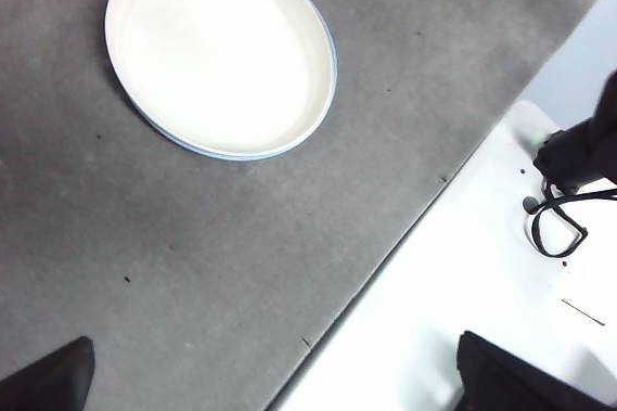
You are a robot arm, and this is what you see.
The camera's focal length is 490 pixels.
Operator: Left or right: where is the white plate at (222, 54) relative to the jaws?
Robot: left
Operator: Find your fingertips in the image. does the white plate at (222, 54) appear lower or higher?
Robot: higher
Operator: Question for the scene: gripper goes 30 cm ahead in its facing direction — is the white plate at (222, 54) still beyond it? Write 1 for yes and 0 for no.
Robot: 1
